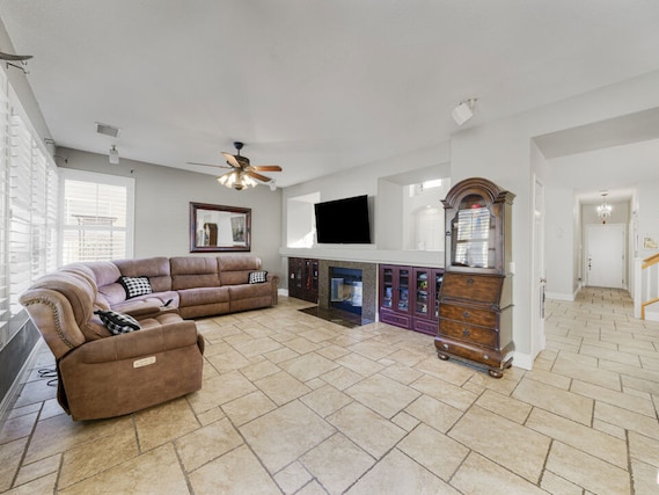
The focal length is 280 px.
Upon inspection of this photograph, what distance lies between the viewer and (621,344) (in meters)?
3.39

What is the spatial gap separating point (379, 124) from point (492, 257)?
1.98 meters

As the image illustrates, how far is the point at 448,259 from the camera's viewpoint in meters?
3.15

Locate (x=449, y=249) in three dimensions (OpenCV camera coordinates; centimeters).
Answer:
(139, 3, 315)

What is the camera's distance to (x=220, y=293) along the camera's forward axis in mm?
4961

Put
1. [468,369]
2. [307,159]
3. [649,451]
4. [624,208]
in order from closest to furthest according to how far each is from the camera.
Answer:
[649,451] → [468,369] → [307,159] → [624,208]

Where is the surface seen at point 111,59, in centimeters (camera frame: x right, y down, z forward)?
(-170, -148, 230)

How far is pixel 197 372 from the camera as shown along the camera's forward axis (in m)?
2.37

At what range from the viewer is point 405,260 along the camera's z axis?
4.09 m

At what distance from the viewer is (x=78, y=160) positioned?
4.64 metres

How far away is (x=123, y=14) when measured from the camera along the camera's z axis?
6.01 feet

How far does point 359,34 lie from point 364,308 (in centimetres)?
384

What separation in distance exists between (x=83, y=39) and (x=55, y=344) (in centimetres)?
211

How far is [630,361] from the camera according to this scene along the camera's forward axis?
290cm

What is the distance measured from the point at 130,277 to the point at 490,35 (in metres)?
5.40

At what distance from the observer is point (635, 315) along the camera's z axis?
4680 millimetres

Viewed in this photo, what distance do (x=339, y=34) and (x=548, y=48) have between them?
148 centimetres

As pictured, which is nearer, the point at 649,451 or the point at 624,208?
the point at 649,451

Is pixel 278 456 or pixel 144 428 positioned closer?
pixel 278 456

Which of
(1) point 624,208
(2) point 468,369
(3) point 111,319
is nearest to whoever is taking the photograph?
(3) point 111,319

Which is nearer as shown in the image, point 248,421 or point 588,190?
point 248,421

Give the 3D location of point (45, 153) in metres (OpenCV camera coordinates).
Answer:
(-3.36, -1.12, 3.52)

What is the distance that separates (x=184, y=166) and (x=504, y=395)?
5835 mm
